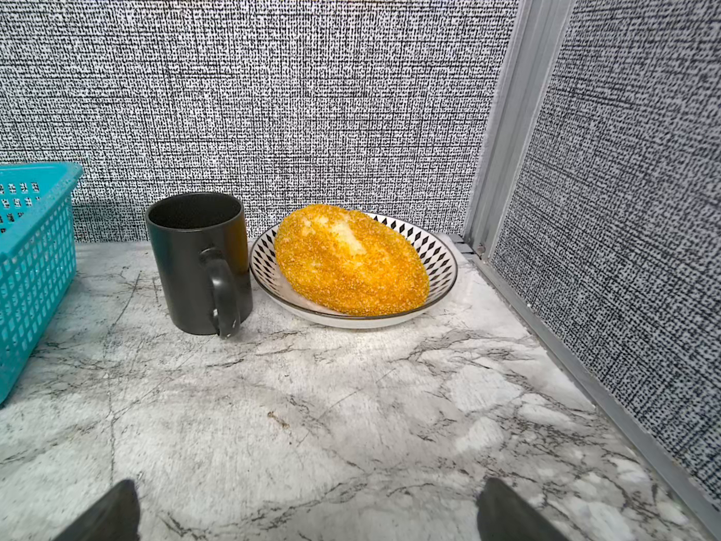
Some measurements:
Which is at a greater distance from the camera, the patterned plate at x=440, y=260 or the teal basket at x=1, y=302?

The patterned plate.

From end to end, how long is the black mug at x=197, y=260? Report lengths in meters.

Around 0.125 meters.

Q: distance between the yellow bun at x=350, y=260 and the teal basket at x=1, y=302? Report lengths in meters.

Around 0.260 meters.

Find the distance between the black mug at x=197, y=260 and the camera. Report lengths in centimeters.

Around 27.8 centimeters.

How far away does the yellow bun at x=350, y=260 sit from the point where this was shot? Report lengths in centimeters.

Around 30.5 centimeters.

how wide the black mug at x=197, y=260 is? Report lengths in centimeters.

Around 7.4 centimeters.

